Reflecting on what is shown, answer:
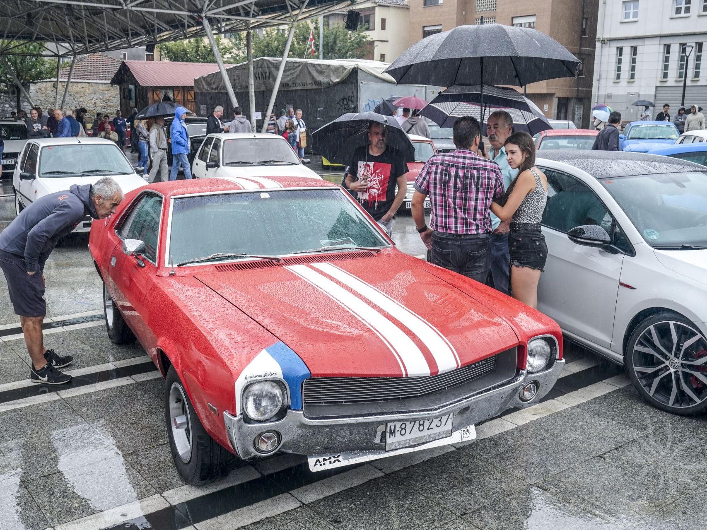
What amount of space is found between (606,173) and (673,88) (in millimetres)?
40998

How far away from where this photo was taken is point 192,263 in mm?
4178

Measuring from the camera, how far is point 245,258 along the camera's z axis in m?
4.29

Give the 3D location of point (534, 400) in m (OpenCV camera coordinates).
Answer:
(0.99, 0.74, 3.75)

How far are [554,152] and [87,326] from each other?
460cm

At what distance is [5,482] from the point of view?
3605mm

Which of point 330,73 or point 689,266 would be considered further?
point 330,73

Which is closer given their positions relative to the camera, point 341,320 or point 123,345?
point 341,320

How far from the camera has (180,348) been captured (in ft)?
11.3

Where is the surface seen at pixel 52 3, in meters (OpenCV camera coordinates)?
(-8.37, -7.27, 18.78)

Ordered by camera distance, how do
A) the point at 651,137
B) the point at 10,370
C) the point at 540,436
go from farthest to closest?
1. the point at 651,137
2. the point at 10,370
3. the point at 540,436

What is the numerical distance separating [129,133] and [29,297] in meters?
28.8

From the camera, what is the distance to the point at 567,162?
5694mm

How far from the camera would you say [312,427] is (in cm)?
306

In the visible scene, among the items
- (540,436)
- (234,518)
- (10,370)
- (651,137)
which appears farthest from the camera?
(651,137)

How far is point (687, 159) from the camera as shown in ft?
24.9

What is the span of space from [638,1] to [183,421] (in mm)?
45997

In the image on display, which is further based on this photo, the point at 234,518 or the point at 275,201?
the point at 275,201

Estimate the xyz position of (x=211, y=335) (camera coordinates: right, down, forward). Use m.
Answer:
(-0.68, 0.34, 3.26)

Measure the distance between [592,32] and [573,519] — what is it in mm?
47677

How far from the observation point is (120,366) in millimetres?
5338

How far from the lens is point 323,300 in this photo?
3722 mm

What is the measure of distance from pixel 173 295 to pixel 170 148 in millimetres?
11277
